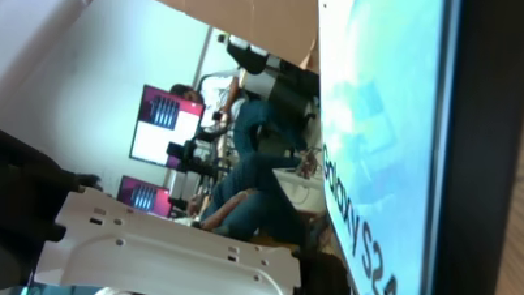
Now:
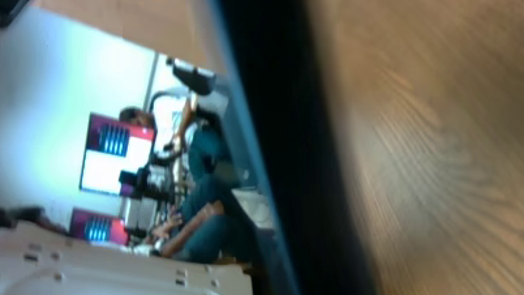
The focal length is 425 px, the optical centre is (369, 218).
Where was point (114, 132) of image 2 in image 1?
[165, 104]
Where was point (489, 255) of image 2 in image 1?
out of view
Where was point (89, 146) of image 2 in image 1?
[141, 117]
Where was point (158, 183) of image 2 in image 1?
[203, 157]
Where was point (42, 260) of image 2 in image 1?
[106, 224]
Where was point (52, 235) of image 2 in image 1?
[115, 202]
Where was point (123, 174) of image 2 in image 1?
[171, 145]
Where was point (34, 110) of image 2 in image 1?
[93, 79]
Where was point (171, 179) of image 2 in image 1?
[215, 154]
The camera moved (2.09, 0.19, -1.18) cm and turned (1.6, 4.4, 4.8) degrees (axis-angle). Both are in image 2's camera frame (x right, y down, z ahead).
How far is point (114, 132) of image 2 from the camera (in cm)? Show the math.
Match in image 1: (165, 104)
Lens distortion: small
With the camera's turn undone = (165, 104) rotated by (-1.6, -4.4, -4.8) degrees = (116, 132)
Shift in x = 116 - 114 = 2 px, too small to triangulate
Estimated depth ≈ 237.8 cm
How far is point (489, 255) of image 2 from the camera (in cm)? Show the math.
Match in image 1: out of view, so can't triangulate
Estimated depth ≈ 37.7 cm
